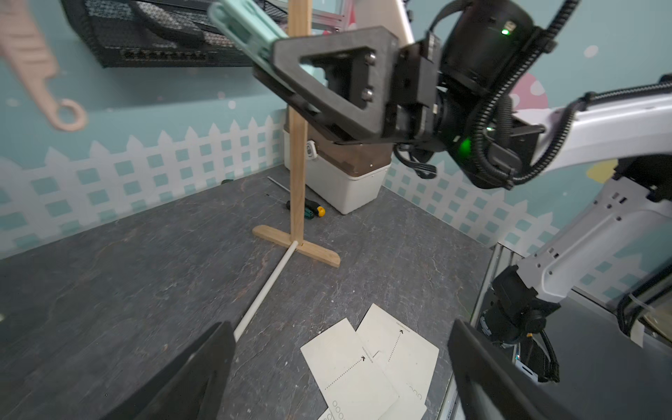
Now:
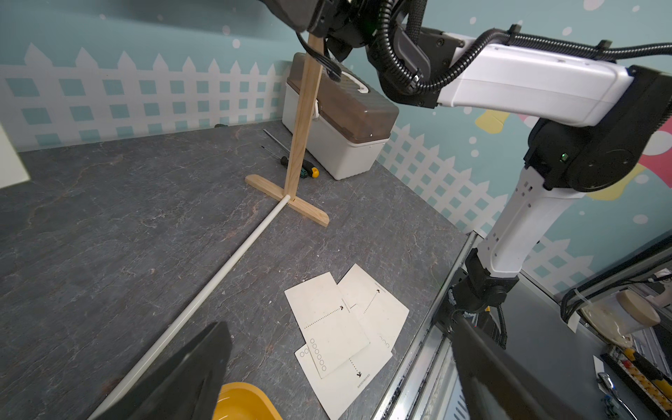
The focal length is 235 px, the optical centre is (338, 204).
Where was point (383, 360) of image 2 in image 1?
[417, 416]
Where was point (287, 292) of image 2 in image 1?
[303, 349]
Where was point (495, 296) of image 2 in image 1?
[533, 322]
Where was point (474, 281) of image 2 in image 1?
[507, 306]
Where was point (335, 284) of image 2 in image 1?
[354, 331]
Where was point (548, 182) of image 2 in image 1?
moved
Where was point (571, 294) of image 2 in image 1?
[626, 300]
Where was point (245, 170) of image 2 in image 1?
[252, 222]
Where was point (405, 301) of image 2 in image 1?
[432, 338]
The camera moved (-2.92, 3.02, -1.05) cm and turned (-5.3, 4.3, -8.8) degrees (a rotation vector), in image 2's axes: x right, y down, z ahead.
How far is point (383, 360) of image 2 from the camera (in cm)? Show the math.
Same point in image 1: (417, 416)
Lens distortion: small, but non-square pixels can throw off triangulation
Estimated depth ≈ 39.7 cm
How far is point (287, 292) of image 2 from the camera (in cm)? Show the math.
Same point in image 1: (303, 349)
Lens distortion: small, but non-square pixels can throw off triangulation
Estimated depth ≈ 42.0 cm
